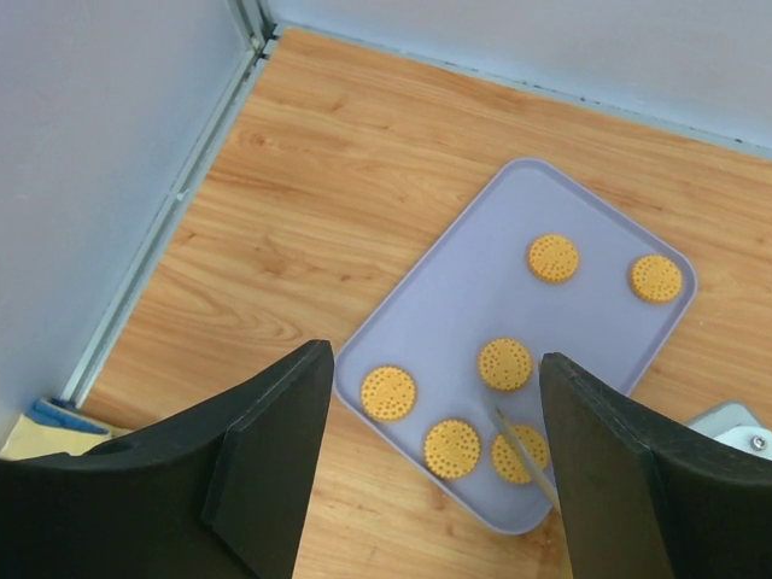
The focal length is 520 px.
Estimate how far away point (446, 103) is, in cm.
56.4
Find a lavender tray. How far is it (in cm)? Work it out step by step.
Pixel: (460, 290)
Endpoints: (418, 469), (604, 201)
Apparent span = sqrt((604 - 418)^2 + (469 - 201)^2) = 326 px
Actual span: about 31.1 cm
Depth = focal length * actual span / apparent span = 520 * 31.1 / 326 = 49.6 cm
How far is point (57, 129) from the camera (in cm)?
41.0
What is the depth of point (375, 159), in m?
0.539
